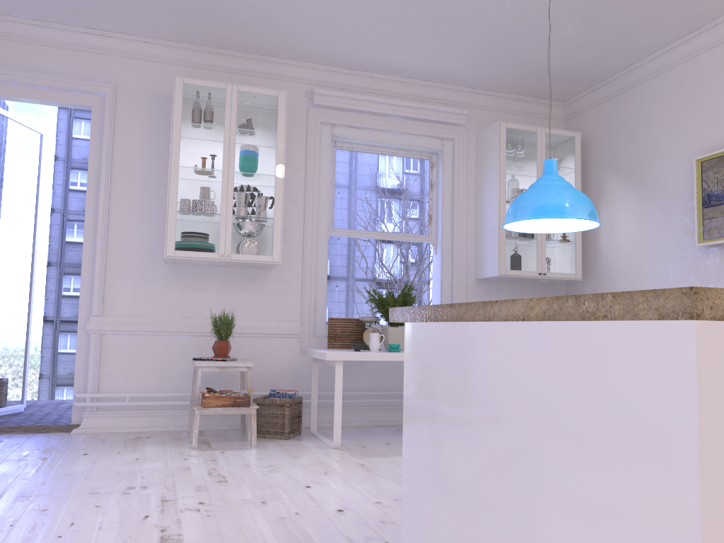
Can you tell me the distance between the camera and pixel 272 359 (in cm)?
491

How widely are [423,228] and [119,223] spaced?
8.24ft

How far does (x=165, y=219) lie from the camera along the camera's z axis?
4.72 meters

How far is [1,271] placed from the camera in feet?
16.3

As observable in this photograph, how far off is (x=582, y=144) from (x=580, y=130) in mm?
143

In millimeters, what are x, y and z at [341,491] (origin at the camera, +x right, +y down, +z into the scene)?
(-99, 1050, 2989)

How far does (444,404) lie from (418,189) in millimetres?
4191

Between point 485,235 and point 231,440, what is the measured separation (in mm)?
2680

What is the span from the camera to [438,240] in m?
5.54

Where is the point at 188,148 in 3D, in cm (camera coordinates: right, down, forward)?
(-123, -87, 445)

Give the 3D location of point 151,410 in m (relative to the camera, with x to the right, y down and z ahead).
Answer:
(-1.55, 1.02, 4.61)

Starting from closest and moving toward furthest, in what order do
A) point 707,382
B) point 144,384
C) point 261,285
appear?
1. point 707,382
2. point 144,384
3. point 261,285

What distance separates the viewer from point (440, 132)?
5.53 m

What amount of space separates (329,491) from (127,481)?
3.29 ft

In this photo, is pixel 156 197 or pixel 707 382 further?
pixel 156 197

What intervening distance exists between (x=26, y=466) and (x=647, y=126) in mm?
4855

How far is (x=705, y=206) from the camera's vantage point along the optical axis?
428 centimetres

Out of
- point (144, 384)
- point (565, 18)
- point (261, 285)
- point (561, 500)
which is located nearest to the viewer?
point (561, 500)

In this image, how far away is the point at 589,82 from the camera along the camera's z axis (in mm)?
5388

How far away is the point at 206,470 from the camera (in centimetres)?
336

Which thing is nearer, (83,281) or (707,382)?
(707,382)

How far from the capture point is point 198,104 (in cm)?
450
